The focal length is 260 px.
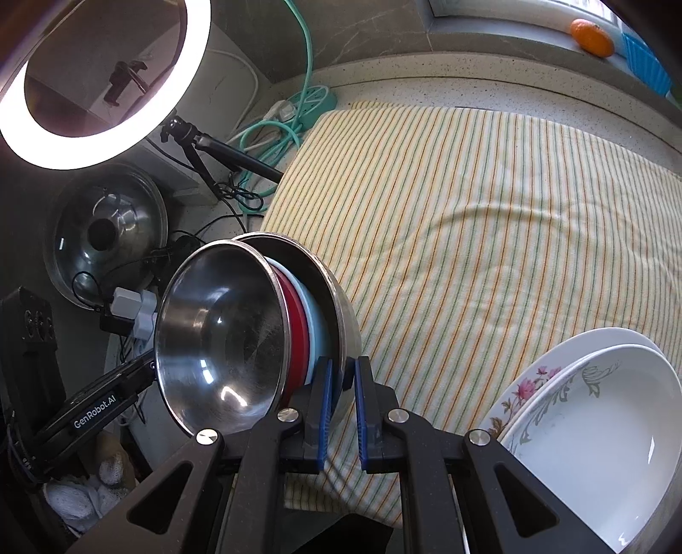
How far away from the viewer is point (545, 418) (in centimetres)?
10.7

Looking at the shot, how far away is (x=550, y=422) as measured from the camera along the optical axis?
10.6 cm

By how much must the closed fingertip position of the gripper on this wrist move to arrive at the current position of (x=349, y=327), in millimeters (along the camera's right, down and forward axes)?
(2, -21, 0)

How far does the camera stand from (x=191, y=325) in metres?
0.155

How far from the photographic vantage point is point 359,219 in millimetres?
238

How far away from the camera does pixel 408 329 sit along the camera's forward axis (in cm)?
19.5

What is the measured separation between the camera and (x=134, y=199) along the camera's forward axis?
403 millimetres

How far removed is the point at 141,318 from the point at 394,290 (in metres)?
0.423

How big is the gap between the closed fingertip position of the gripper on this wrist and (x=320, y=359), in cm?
2.0

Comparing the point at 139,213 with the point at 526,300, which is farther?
the point at 139,213

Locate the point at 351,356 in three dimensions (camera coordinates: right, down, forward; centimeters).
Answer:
(0.4, 2.9, 12.4)

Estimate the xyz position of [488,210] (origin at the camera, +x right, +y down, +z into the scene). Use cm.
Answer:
(11.9, -6.9, 18.3)

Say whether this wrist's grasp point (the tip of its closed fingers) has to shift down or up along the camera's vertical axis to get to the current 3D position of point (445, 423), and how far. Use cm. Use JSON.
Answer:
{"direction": "down", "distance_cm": 5.5}

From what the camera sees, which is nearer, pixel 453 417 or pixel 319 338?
pixel 319 338

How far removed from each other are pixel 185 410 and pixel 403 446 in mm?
132

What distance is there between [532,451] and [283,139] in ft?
1.677

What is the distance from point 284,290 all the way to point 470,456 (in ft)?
0.313

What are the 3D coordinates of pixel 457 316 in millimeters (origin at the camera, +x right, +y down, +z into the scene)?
(85, 15, 181)

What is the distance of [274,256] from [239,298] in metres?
0.036

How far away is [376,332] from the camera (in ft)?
0.675

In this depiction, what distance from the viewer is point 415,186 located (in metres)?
0.223

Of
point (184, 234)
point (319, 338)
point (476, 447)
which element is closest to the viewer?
point (476, 447)

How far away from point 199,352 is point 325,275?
0.102m

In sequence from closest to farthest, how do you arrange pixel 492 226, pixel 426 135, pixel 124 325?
pixel 492 226 → pixel 426 135 → pixel 124 325

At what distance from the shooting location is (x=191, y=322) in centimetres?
15.5

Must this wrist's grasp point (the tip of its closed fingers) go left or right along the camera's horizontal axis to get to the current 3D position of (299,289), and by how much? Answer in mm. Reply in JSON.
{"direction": "left", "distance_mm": 21}

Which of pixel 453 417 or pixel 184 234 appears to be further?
pixel 184 234
